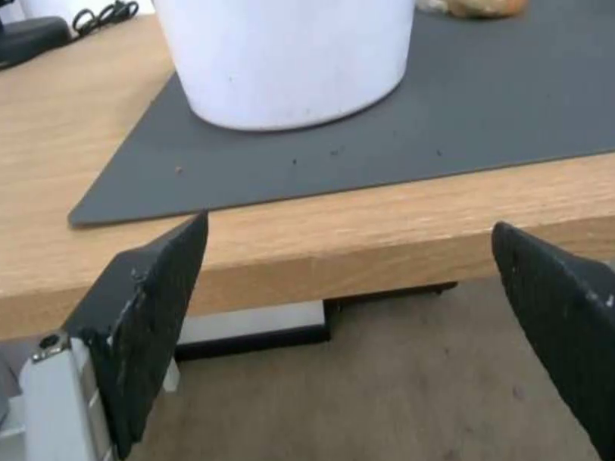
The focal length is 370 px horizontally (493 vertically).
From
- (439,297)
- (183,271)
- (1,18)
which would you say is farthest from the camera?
(439,297)

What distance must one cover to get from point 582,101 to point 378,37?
0.501ft

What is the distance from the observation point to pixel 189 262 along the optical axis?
0.116 m

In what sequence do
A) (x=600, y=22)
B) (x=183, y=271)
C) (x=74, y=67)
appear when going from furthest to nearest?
1. (x=74, y=67)
2. (x=600, y=22)
3. (x=183, y=271)

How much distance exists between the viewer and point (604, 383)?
77 mm

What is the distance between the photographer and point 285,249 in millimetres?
195

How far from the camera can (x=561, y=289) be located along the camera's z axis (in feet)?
0.291

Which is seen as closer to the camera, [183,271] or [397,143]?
[183,271]

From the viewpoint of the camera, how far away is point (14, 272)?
0.683 feet

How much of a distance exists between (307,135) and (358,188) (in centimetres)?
6.6

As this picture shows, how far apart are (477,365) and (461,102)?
0.889 meters

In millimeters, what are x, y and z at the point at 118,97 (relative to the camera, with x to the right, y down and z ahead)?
(-196, -104, 389)

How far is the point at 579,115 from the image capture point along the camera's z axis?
0.808 feet

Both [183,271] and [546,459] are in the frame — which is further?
[546,459]

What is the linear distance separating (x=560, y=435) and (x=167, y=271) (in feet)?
3.514

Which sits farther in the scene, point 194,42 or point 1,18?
point 1,18

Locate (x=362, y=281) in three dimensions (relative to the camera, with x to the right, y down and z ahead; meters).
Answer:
(0.030, 0.021, 0.200)

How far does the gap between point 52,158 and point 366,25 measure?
0.851 ft

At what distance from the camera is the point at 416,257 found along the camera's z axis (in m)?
0.193

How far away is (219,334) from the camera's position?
3.832 feet

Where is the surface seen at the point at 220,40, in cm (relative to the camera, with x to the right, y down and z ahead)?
(-5.6, -9.2, 24.0)

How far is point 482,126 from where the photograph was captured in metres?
0.252

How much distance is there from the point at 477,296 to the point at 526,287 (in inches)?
47.85
